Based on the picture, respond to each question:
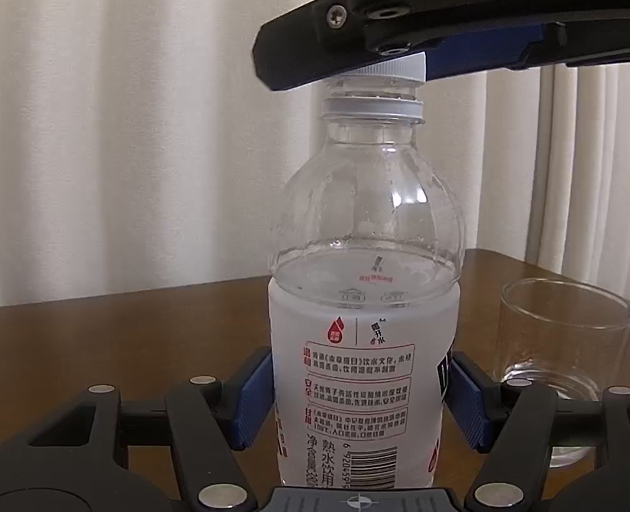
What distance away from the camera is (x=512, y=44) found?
118mm

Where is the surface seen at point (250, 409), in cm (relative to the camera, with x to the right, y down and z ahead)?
(-1.7, 3.9, 11.3)

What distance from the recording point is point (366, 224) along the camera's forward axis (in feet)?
0.389

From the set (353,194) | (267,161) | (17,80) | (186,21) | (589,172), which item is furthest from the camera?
(589,172)

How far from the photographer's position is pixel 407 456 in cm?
13.2

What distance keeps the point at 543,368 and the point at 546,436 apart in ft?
0.477

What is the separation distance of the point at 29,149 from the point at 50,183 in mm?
42

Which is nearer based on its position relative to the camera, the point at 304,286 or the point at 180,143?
the point at 304,286

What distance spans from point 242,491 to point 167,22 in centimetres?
47.7

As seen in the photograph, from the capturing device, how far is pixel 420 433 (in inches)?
5.22

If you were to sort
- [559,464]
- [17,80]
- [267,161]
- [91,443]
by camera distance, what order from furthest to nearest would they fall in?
1. [267,161]
2. [17,80]
3. [559,464]
4. [91,443]

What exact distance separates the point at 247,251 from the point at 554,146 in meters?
0.490

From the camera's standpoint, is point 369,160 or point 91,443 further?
point 369,160

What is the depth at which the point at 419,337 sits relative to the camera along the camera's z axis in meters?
0.121

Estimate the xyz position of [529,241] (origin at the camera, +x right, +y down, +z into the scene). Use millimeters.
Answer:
(351, -23, 711)

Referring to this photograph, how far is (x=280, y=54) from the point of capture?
0.344ft

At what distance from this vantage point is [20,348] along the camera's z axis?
32.1 cm

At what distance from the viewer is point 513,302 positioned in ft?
0.757

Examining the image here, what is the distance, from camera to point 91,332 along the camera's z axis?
1.185ft

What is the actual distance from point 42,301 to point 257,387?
0.418 meters

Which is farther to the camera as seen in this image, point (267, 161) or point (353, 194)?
point (267, 161)

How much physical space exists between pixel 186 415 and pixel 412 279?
66 mm

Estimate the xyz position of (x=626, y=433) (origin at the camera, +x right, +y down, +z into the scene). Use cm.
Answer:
(5.6, 3.3, 6.7)
